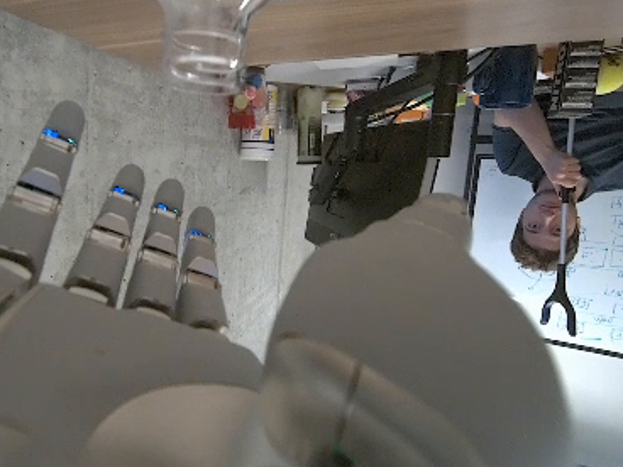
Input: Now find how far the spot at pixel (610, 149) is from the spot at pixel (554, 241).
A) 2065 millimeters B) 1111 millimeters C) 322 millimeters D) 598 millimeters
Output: C
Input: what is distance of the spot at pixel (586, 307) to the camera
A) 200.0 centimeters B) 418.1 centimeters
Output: A
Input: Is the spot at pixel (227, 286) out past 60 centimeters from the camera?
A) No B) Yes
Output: B
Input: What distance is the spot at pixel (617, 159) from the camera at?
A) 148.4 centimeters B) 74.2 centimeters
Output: A
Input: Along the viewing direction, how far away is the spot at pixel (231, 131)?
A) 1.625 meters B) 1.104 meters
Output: B
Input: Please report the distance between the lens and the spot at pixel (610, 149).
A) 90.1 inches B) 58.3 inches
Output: B
